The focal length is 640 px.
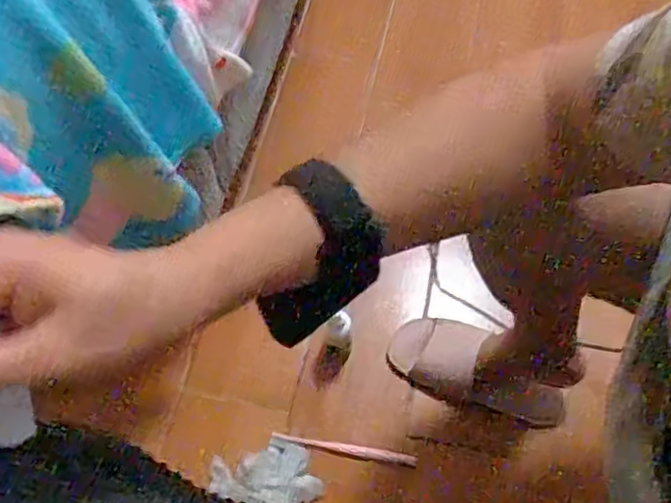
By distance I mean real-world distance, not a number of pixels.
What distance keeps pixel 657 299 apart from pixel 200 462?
0.614 metres

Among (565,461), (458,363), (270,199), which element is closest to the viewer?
(270,199)

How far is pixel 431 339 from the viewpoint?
2.954 ft

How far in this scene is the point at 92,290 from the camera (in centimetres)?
25.7

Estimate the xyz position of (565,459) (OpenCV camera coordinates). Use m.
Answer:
(0.289, 0.260, 0.797)

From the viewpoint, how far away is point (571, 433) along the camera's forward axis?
824mm

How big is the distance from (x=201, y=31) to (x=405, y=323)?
1.551ft

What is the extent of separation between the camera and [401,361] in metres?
0.891

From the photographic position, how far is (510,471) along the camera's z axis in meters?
0.805

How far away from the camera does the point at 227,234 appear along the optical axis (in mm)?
312

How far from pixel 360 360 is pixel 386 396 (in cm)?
6.1

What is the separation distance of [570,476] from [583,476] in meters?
0.016

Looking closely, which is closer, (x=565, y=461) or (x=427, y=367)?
(x=565, y=461)

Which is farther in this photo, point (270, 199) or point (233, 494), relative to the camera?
point (233, 494)

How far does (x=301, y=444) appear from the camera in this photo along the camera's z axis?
84.4cm

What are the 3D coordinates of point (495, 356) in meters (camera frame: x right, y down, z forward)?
(0.217, 0.142, 0.866)

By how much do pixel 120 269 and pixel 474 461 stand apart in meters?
0.670

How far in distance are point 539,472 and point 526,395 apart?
100 millimetres

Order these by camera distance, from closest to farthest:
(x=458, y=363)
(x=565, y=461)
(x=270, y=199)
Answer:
(x=270, y=199) < (x=565, y=461) < (x=458, y=363)

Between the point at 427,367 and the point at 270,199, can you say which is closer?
the point at 270,199

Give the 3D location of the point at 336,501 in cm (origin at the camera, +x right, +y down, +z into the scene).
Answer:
(0.2, 31.1, 80.1)

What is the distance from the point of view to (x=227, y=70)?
773 millimetres

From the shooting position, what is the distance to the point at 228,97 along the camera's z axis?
2.613 feet
